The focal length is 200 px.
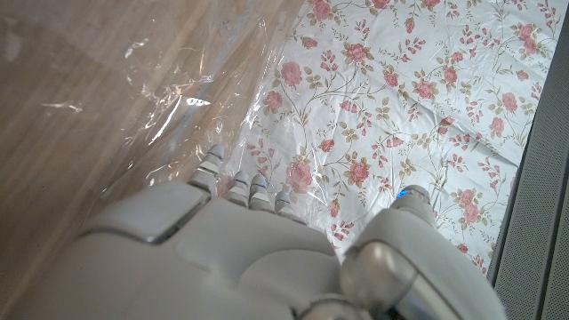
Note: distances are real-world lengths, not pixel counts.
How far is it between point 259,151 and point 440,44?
0.677m

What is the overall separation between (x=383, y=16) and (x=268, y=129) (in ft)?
1.643

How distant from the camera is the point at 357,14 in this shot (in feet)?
2.017

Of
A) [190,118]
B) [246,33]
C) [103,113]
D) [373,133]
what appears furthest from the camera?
[373,133]

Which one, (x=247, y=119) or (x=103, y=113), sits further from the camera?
(x=247, y=119)

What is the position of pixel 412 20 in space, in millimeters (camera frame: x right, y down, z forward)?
(403, -437, 638)

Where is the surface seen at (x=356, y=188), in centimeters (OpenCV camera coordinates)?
(20.1, 5.9, 57.8)

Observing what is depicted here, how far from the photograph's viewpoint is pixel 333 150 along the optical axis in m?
0.592

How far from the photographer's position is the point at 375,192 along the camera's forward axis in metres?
0.582

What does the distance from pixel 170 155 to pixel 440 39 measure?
0.850 meters

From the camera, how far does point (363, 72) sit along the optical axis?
603 millimetres

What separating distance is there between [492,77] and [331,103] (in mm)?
573

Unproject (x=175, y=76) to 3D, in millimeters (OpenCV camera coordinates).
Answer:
(-107, -80, 189)

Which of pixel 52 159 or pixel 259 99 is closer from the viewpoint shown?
pixel 52 159

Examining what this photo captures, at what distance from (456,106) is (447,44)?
0.193 meters

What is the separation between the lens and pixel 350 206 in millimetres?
572

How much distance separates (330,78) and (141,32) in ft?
1.750

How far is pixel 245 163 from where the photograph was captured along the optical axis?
1.775ft

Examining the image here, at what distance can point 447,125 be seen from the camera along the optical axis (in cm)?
63.8

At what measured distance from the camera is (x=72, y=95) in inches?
4.46

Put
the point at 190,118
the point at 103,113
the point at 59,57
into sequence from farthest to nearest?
the point at 190,118 → the point at 103,113 → the point at 59,57

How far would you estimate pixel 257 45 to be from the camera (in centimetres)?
36.3

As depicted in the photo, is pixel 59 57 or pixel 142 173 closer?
pixel 59 57
